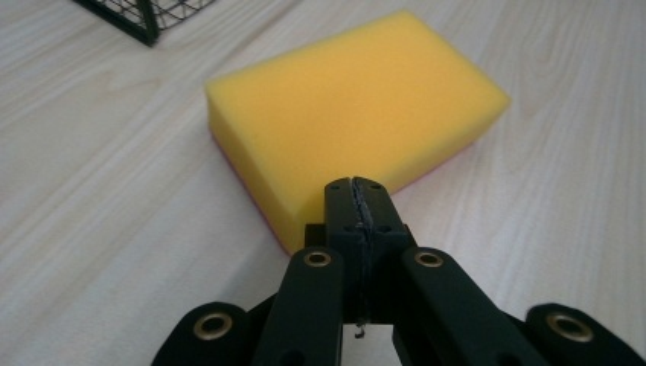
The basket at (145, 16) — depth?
Roughly 15.5 centimetres.

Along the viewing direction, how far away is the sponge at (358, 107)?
I'd estimate 12.2 centimetres.

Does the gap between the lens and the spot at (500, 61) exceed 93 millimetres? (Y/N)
Y

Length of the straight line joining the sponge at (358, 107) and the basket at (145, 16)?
Approximately 11.4 centimetres.

